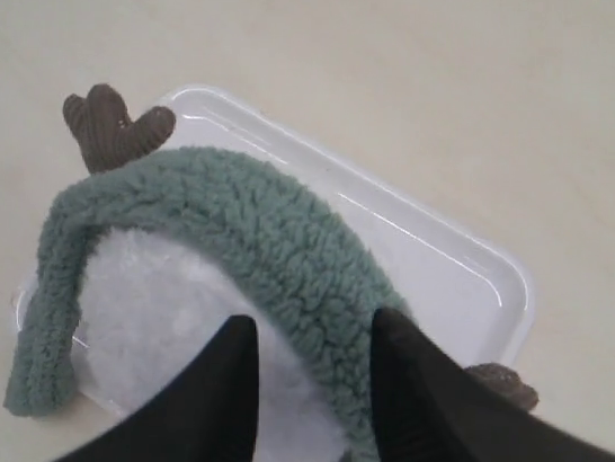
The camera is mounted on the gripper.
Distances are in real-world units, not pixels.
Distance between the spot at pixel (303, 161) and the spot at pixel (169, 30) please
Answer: 13.1 cm.
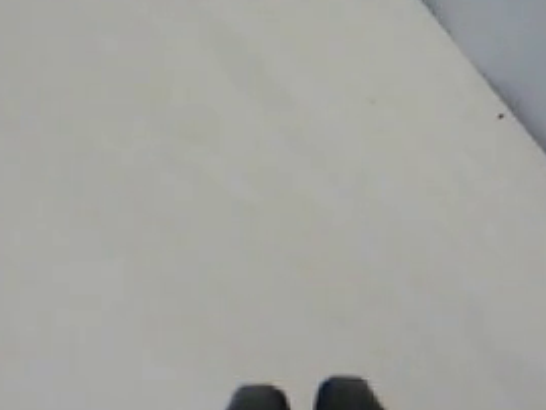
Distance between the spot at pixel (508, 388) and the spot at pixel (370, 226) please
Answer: 11.2 cm.
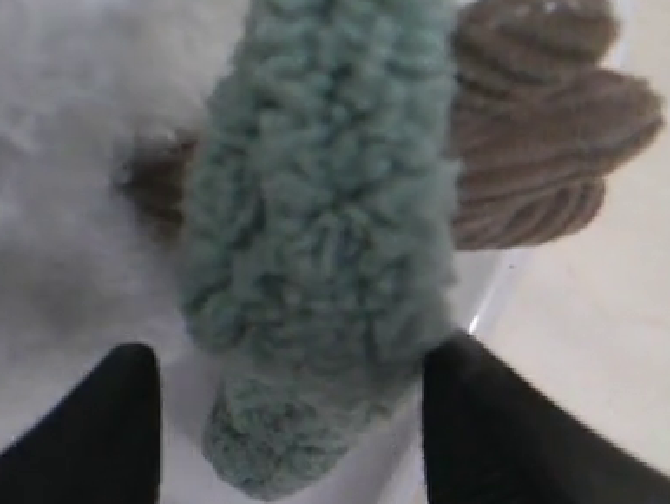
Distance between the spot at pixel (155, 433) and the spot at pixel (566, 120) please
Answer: 6.5 cm.
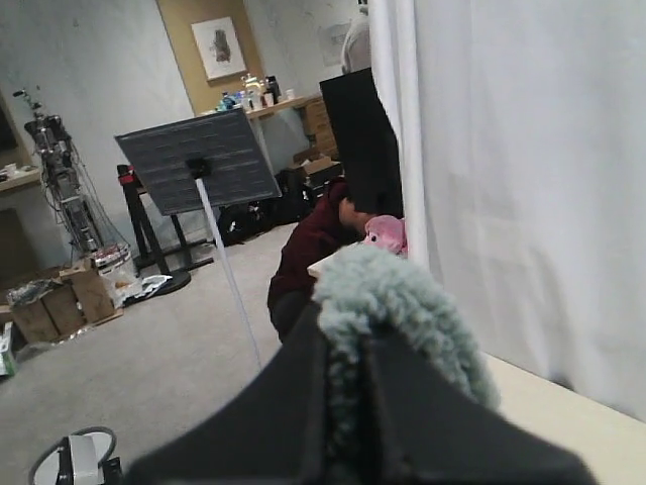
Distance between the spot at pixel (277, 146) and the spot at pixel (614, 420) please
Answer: 477.3 cm.
